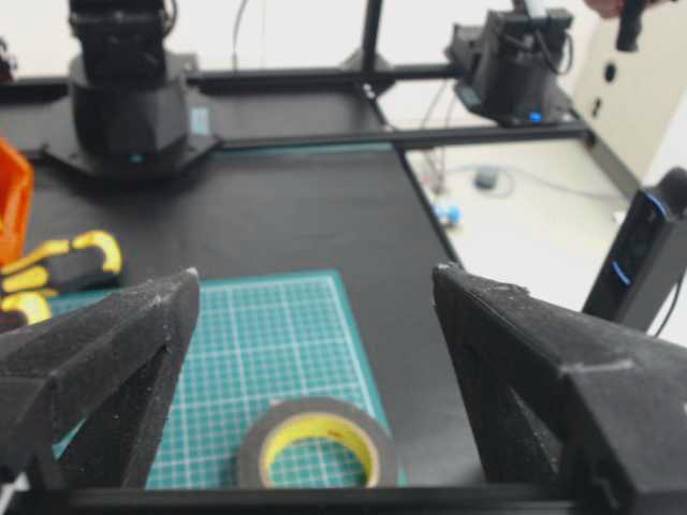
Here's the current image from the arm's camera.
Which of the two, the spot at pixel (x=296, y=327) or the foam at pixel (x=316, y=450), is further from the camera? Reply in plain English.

Looks like the spot at pixel (x=296, y=327).

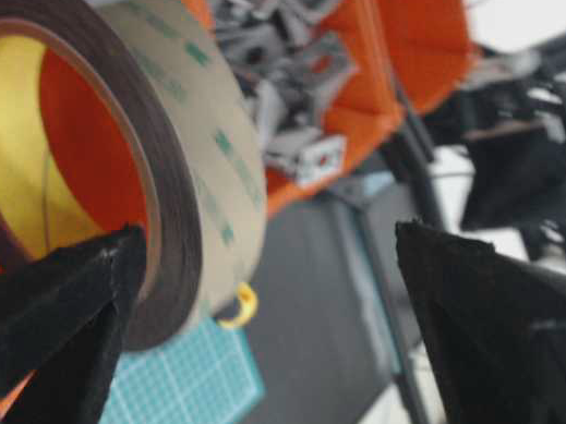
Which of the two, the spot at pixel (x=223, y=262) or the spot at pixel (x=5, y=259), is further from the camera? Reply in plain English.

Looks like the spot at pixel (x=5, y=259).

